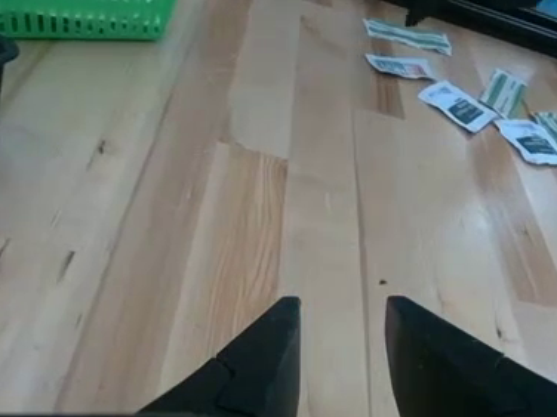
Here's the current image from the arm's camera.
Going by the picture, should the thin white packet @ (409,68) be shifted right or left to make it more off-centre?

Right.

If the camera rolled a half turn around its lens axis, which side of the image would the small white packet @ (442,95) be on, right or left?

Left.

